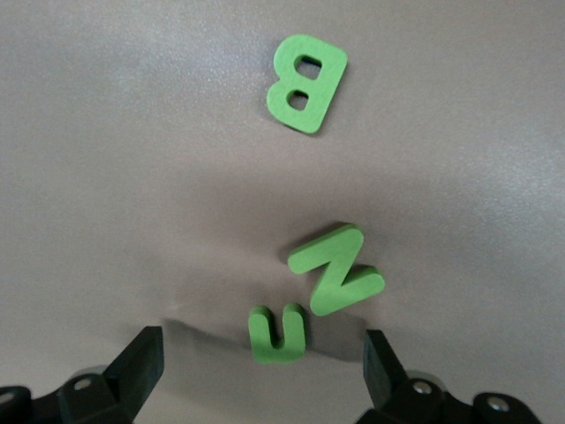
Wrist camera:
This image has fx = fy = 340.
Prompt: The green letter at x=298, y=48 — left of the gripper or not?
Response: no

